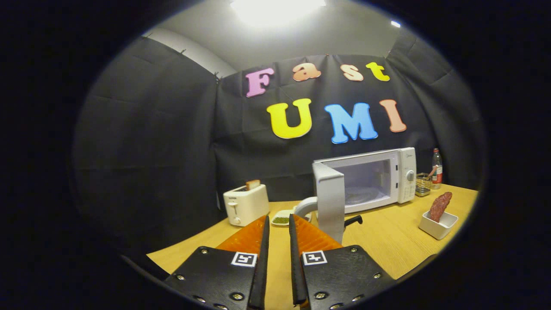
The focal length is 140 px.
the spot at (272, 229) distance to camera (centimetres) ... 45
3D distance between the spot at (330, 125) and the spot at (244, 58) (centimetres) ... 236
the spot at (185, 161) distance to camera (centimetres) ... 78
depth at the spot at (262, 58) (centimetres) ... 191
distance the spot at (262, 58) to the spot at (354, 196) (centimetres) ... 276
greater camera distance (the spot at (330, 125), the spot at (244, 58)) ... spot at (244, 58)
